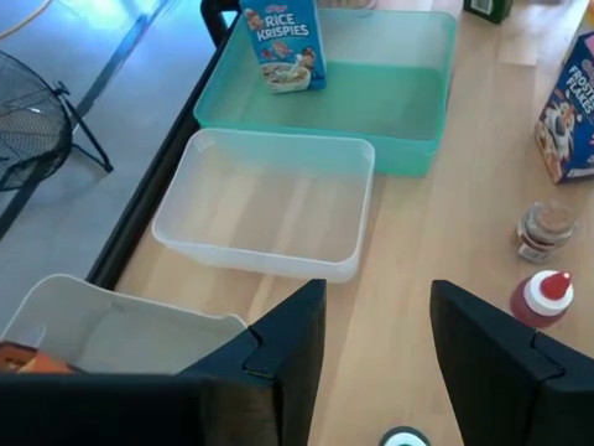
The vertical direction in the picture that takes the small bottle @ (541, 297) to the spice jar @ (547, 224) is up.
To reach the horizontal middle of the picture, the spice jar @ (547, 224) must slide left.
